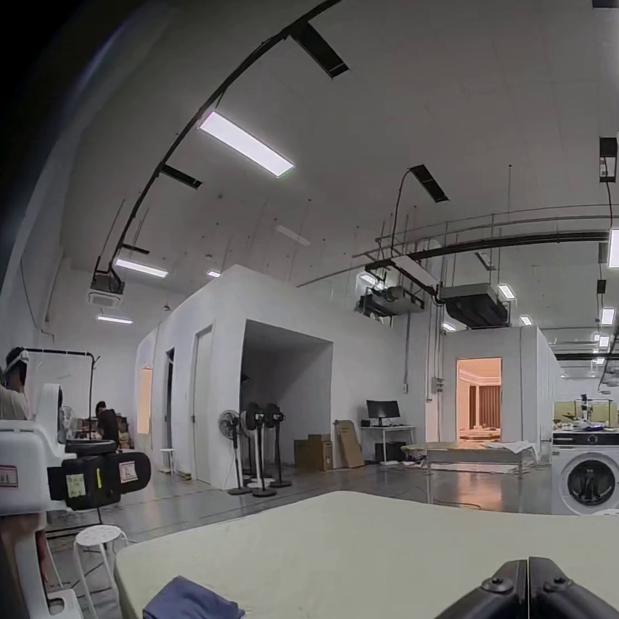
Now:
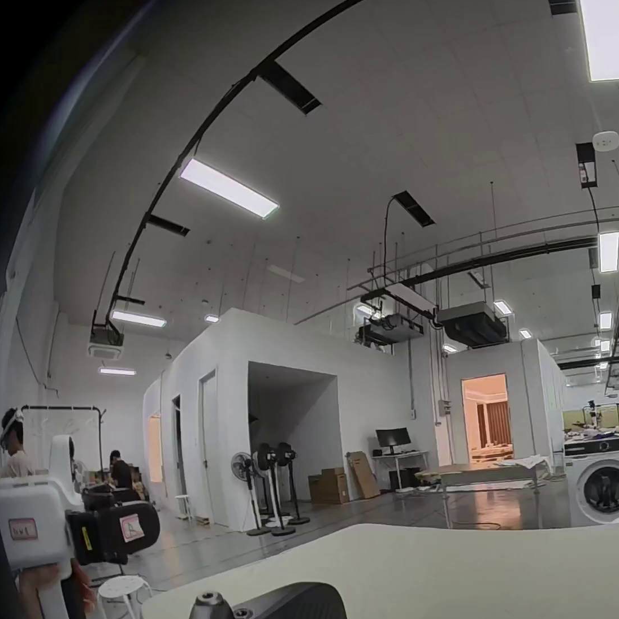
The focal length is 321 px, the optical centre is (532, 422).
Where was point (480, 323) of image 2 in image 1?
[482, 304]
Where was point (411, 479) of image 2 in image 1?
[397, 453]
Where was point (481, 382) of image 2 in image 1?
[477, 363]
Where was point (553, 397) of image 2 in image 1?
[547, 386]
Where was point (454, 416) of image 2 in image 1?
[446, 394]
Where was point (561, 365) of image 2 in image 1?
[558, 356]
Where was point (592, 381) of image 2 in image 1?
[586, 375]
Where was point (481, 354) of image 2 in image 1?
[479, 336]
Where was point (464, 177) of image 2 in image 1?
[484, 157]
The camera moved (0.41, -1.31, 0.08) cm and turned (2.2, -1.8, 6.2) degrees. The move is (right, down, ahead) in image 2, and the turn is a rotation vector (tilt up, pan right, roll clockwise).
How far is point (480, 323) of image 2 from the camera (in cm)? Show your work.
In image 1: (482, 304)
Lens distortion: too large to triangulate
Depth by eye: about 635.6 cm
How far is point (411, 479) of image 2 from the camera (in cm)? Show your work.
In image 1: (397, 453)
Lens distortion: too large to triangulate
Depth by eye: about 627.7 cm
